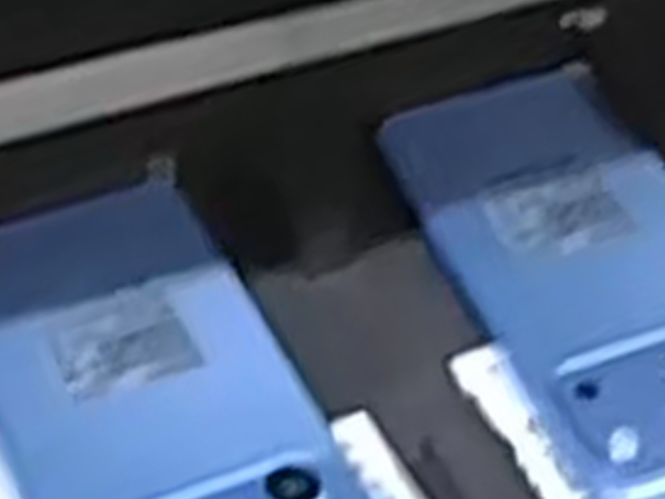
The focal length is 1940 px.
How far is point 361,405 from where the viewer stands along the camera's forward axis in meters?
0.51

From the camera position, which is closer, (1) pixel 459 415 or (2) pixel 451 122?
(1) pixel 459 415

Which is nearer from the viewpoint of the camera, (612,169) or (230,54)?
(612,169)

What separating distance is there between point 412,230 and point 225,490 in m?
0.11

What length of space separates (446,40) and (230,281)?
116mm

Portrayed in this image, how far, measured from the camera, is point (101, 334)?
0.51 metres

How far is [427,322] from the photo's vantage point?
527 mm

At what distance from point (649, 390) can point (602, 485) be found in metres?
0.03

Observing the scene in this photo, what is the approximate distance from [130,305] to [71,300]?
16mm

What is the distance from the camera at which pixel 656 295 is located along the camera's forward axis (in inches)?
20.69

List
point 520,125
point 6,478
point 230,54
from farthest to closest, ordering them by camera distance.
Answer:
point 230,54 → point 520,125 → point 6,478

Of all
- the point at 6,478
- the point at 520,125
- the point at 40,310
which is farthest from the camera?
the point at 520,125

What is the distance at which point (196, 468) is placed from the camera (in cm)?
47.8

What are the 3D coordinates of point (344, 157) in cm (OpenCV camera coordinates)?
(0.4, -2.7, 56.5)

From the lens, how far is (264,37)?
644 millimetres

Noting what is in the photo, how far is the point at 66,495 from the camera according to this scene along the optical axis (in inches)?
18.50

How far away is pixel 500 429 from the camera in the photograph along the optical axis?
0.50 meters

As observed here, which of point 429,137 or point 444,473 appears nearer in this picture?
point 444,473

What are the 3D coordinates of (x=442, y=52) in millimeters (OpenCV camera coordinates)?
(33, -60, 592)

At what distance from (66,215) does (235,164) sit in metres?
0.05

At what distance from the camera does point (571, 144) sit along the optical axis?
56.7 cm

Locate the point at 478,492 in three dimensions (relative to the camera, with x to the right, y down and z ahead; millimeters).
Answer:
(37, 62, 489)
